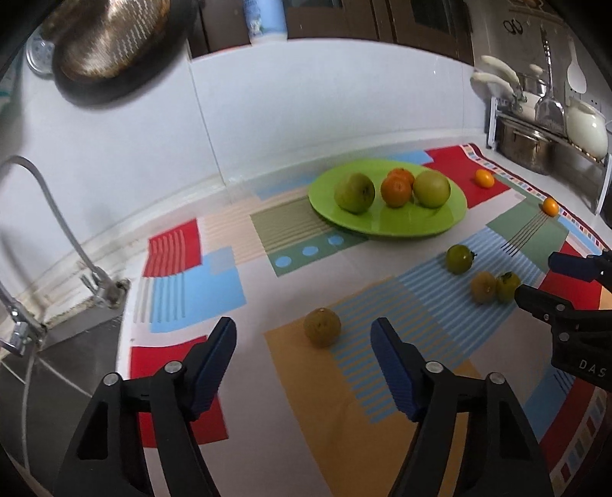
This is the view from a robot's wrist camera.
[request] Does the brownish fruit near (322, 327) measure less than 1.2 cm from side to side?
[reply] no
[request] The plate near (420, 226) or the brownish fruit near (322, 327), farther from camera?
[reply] the plate
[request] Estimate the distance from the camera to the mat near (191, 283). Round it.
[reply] 24 cm
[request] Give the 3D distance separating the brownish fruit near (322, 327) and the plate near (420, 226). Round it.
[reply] 17 cm
